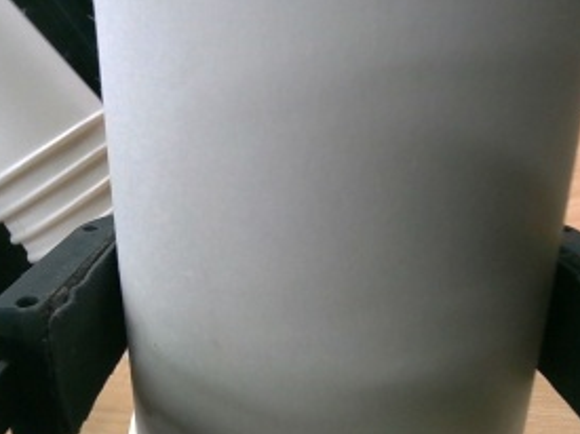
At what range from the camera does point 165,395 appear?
7.0 cm

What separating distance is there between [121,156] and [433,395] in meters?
0.054

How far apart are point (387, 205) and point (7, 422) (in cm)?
6.0

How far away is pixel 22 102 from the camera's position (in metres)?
0.217

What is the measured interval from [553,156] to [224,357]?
5.0 centimetres

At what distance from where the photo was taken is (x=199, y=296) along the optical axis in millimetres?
61

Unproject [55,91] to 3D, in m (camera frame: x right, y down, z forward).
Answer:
(-0.118, -0.063, 0.226)

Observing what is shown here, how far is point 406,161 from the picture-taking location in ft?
0.170

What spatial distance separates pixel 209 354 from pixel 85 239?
0.035 m

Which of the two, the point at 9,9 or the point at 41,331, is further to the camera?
the point at 9,9

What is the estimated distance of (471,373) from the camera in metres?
0.065

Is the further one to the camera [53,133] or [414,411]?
[53,133]

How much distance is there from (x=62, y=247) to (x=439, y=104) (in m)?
0.065

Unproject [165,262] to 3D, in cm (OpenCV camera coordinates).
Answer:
(-1.7, 0.6, 6.2)

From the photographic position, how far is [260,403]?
0.208 ft

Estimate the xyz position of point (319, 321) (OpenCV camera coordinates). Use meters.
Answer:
(0.004, 0.013, 0.058)

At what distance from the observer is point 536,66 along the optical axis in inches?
2.05

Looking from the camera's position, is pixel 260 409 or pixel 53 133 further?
pixel 53 133

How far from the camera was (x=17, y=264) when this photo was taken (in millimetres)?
1328

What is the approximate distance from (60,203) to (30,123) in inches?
1.62

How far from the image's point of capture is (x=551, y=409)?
23.8 centimetres
